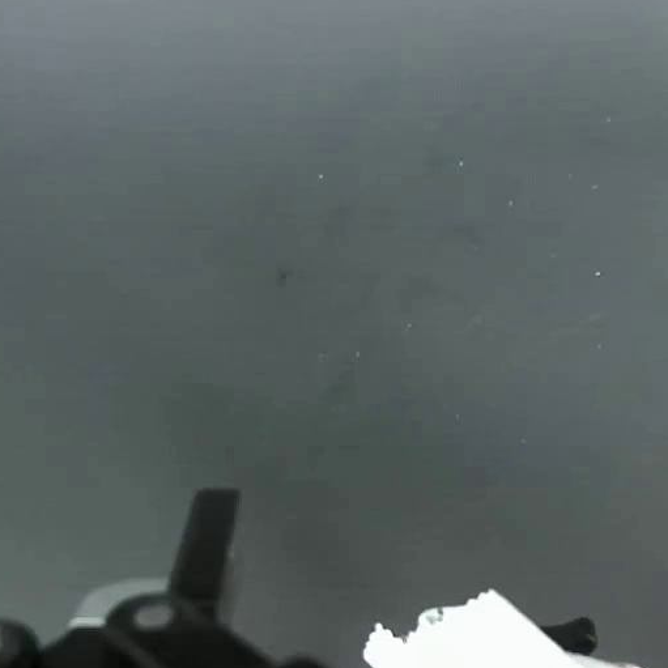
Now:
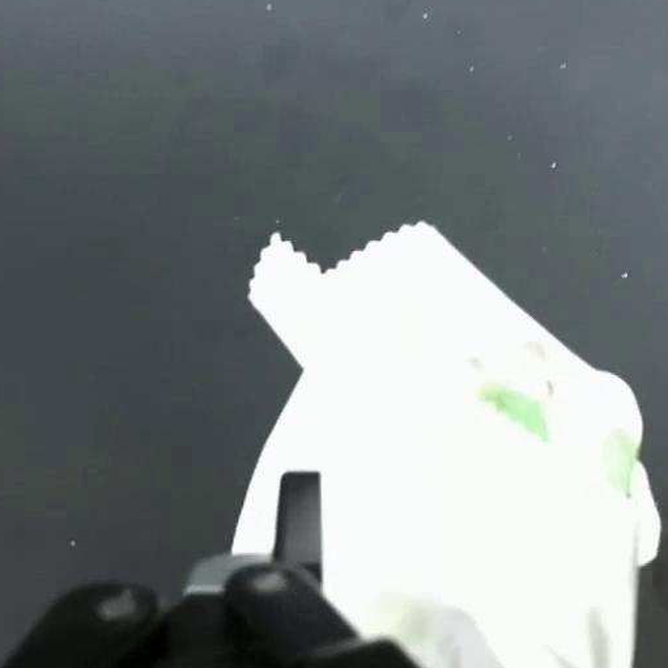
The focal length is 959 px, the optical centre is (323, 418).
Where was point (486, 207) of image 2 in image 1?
[541, 316]
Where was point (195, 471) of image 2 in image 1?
[319, 562]
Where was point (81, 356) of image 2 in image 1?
[208, 482]
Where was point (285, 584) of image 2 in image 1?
on the gripper
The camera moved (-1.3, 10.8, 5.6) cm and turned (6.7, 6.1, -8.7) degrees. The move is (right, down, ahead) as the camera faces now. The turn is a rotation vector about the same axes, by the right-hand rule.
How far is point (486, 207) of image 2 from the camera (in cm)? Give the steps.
In image 1: (541, 316)
Lens distortion: small
With the camera's turn undone = (541, 316) rotated by (-6.7, -6.1, 8.7) degrees = (440, 455)
Disparity in y = 455 - 207 = 248 px
Pixels from centre = 455 - 418 = 37 px
Depth = (focal length * move down - pixels from centre * move ahead) / disparity = (959 * 10.8 - 37 * 5.6) / 248 = (10357.2 - 207.2) / 248 = 10150 / 248 = 40.9 cm
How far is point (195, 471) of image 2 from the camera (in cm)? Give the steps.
In image 1: (319, 562)
Lens distortion: small
With the camera's turn undone = (319, 562) rotated by (-6.7, -6.1, 8.7) degrees = (184, 670)
Disparity in y = 670 - 471 = 199 px
Pixels from centre = 670 - 418 = 252 px
Depth = (focal length * move down - pixels from centre * move ahead) / disparity = (959 * 10.8 - 252 * 5.6) / 199 = (10357.2 - 1411.2) / 199 = 8946 / 199 = 45.0 cm
